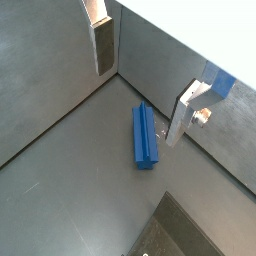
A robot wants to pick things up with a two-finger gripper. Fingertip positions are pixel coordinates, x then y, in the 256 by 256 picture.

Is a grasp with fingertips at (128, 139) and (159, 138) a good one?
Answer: Yes

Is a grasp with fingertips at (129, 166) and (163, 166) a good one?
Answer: No

